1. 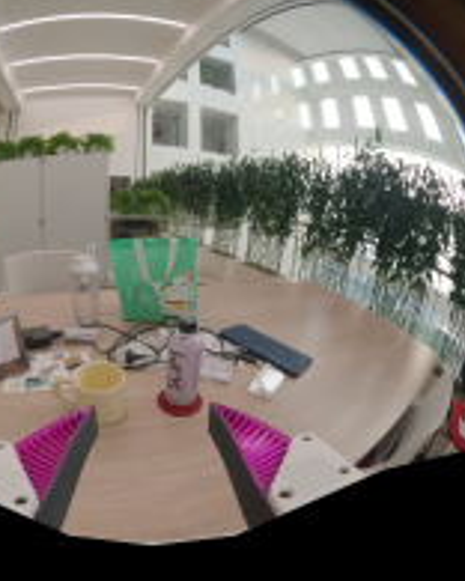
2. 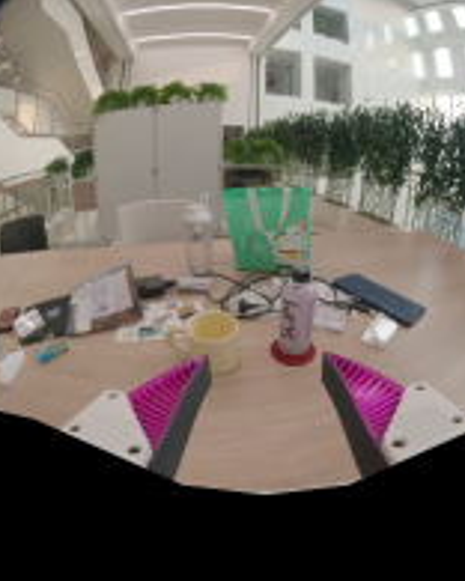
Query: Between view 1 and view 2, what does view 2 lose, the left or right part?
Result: Right
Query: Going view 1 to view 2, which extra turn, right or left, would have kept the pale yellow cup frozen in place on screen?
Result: Right
